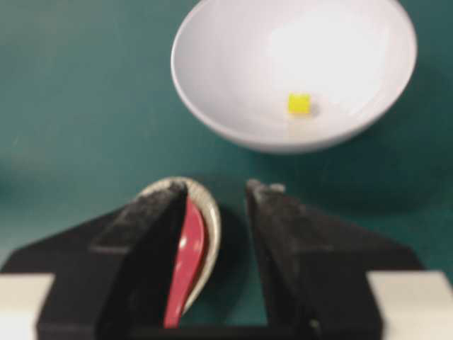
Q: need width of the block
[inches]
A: about 0.6 inches
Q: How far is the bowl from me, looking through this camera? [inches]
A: about 12.8 inches
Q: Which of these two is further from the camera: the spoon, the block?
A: the block
